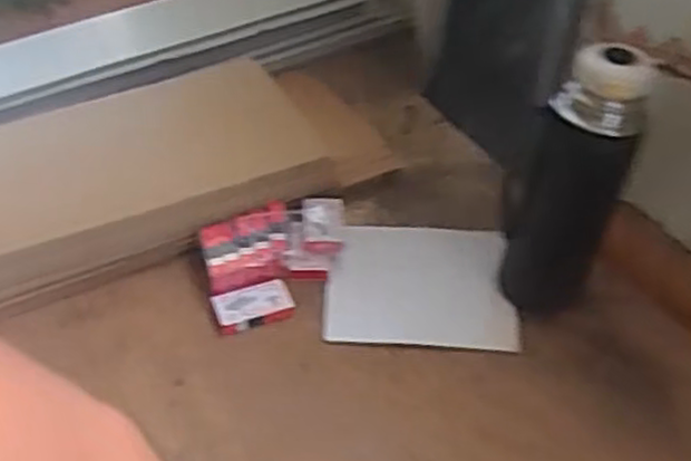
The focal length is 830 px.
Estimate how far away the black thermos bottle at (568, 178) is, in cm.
71.7
